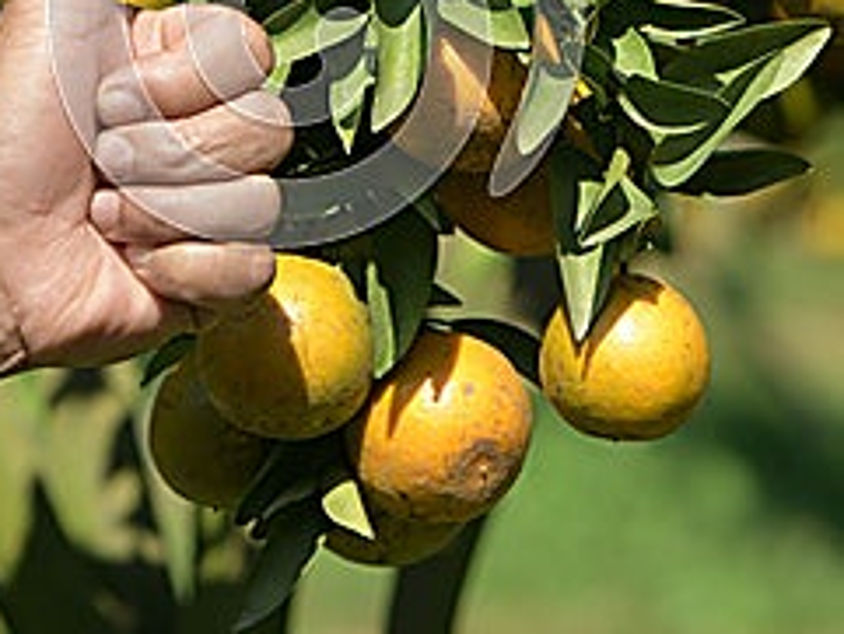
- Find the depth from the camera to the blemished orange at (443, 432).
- 114.6 cm.
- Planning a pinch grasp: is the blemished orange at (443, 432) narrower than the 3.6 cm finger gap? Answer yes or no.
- No.
